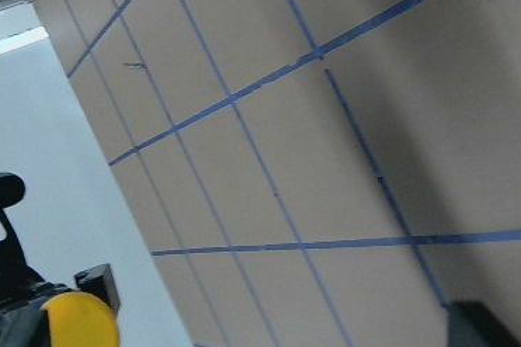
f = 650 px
Q: how much sideways and how much vertical for the gripper to target the yellow button
A: left: 2.5in and down: 2.6in
B: right: 2.5in and down: 2.6in
C: left: 2.5in and up: 2.6in
D: right: 2.5in and up: 2.6in
A: A
Q: What is the depth gap between the gripper fingertips and the yellow button, along the approach direction only?
A: 2.4in
B: 11.5in
C: 5.2in
D: 25.4in
A: C
